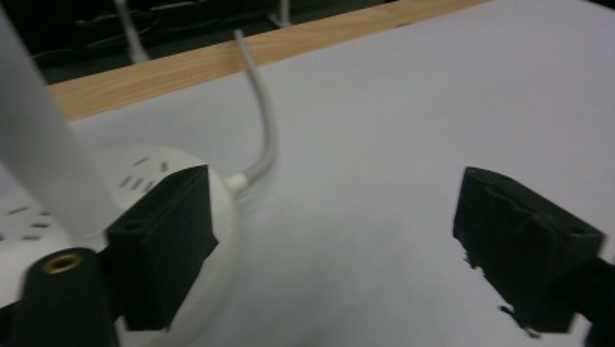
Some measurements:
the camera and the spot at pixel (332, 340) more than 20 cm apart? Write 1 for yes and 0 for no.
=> 0
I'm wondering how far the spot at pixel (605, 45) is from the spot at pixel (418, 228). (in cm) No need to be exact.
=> 36 cm
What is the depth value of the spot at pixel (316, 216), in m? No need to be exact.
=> 0.19 m
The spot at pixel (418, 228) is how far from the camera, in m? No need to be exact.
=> 0.19 m
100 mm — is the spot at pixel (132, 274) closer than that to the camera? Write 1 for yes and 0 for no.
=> 1
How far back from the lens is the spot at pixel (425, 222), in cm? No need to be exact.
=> 19 cm
